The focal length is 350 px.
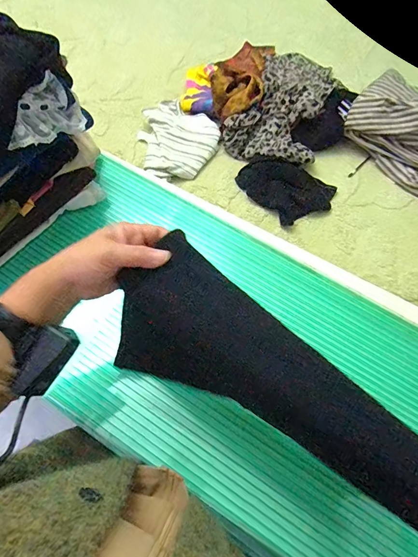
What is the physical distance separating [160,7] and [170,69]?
27.9cm

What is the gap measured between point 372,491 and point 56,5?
4.402 feet

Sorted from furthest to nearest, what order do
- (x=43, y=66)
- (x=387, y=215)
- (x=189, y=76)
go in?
(x=189, y=76) → (x=387, y=215) → (x=43, y=66)

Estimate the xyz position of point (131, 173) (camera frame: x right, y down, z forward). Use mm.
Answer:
(-151, -204, 673)

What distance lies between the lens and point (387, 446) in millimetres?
421

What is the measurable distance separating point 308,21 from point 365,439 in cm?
114.1

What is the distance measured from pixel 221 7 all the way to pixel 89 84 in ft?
1.72

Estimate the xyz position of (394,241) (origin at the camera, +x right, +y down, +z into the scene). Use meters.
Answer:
(0.375, -0.076, 0.704)

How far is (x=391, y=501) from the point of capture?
39.8 cm

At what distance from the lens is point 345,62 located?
95.5 centimetres

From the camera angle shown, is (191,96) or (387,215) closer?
(387,215)

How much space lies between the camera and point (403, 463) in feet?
1.32

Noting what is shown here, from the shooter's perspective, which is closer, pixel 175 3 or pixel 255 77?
pixel 255 77

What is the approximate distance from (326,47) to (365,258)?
2.270ft

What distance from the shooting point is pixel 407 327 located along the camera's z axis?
0.57m

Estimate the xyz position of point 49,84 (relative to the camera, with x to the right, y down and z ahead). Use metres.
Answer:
(-0.208, -0.253, 0.453)

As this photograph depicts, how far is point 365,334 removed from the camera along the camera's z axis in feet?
1.94

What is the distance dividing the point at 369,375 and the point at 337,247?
25.0cm

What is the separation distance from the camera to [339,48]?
98.4 cm

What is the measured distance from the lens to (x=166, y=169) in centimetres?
74.8

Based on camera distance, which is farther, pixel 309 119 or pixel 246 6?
pixel 246 6

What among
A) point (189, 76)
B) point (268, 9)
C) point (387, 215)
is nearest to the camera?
point (387, 215)

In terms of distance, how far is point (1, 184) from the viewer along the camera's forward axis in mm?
477
